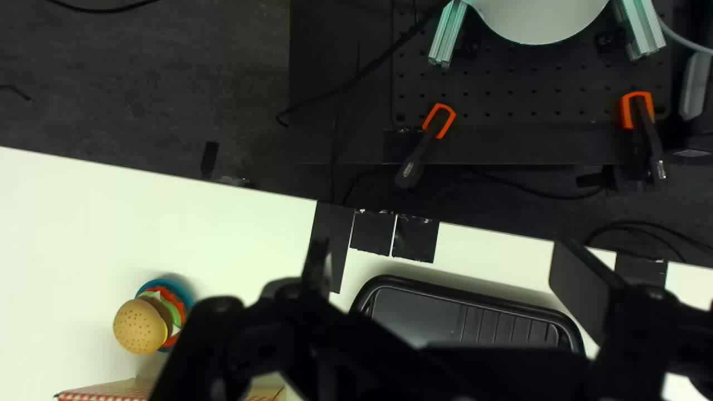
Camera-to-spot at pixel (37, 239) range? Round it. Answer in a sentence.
It's about 0.59 m away.

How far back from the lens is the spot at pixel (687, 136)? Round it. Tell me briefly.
0.42 m or so.

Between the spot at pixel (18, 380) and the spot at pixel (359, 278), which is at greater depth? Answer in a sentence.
I'd go with the spot at pixel (18, 380).

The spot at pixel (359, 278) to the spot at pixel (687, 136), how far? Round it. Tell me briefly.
Looks like 0.38 m.

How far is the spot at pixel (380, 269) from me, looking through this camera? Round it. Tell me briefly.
Around 0.49 m.

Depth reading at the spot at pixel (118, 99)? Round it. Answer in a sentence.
I'd estimate 1.51 m.

